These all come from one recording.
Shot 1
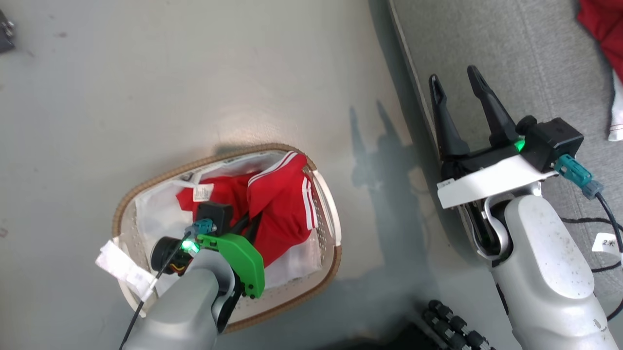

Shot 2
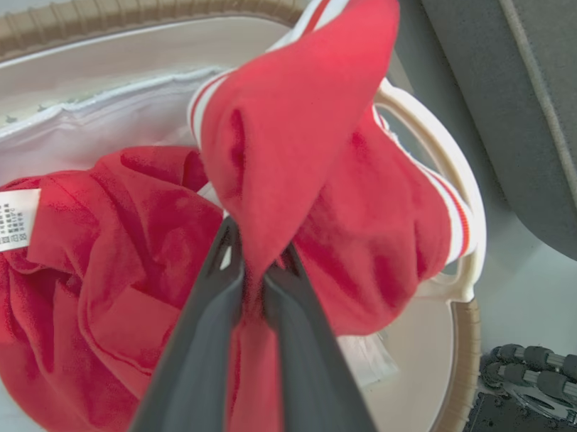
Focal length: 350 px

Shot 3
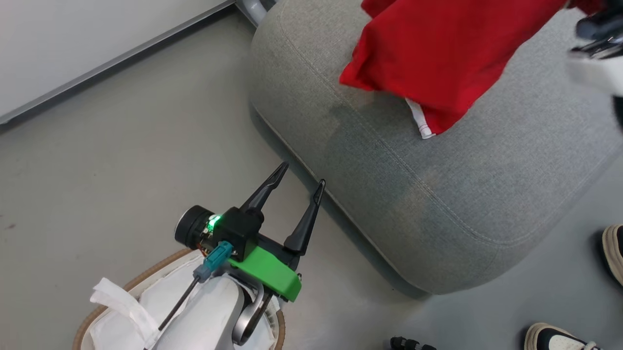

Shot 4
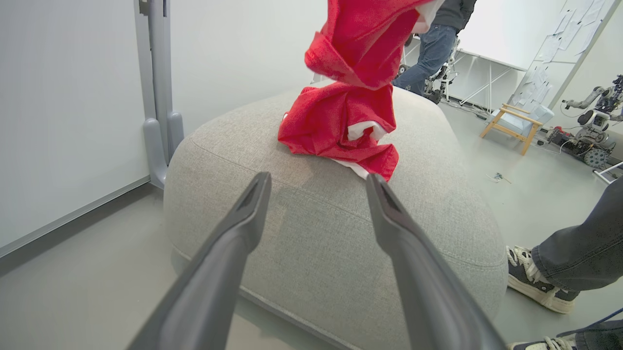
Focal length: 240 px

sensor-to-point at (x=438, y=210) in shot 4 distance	33.0cm
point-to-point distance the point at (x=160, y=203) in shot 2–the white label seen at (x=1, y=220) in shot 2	7.5cm
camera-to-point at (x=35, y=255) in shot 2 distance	15.1cm
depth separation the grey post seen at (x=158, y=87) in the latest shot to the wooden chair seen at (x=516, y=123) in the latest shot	143.9cm
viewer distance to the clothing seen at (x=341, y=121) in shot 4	32.1cm
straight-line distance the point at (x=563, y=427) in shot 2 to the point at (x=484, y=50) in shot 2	34.5cm
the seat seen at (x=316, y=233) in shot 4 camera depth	31.2cm
